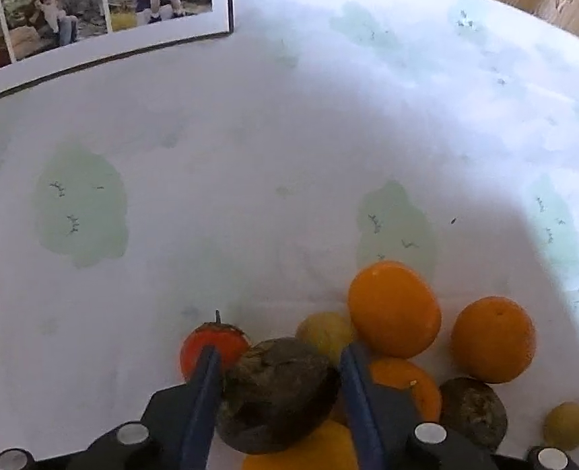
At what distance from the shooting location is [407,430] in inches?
3.08

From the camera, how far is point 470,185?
22.8cm

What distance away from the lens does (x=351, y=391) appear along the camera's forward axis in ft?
0.332

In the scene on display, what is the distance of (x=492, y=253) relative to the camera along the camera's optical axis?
207mm

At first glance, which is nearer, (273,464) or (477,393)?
(273,464)

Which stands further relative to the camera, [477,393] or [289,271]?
[289,271]

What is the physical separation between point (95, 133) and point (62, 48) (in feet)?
0.234

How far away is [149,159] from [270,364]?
0.430ft

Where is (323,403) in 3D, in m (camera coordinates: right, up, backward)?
(0.010, -0.050, -0.116)

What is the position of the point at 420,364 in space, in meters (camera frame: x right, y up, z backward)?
(0.059, -0.058, -0.172)

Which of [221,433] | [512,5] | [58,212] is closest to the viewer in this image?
[221,433]

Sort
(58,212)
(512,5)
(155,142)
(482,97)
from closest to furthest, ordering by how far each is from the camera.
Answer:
(58,212) → (155,142) → (482,97) → (512,5)

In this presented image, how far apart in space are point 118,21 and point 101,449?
242 millimetres

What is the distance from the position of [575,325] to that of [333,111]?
0.630 feet

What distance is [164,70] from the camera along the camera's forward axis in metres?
0.234

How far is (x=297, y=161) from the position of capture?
0.702ft

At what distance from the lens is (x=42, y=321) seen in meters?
0.153

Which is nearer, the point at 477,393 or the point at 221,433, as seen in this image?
the point at 221,433

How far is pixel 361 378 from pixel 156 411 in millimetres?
51

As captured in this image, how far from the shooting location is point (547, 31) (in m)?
0.349

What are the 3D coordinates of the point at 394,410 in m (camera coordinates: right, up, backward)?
(0.024, -0.039, -0.085)

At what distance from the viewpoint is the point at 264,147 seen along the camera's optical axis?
21.6 centimetres

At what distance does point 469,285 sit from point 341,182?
0.279 feet
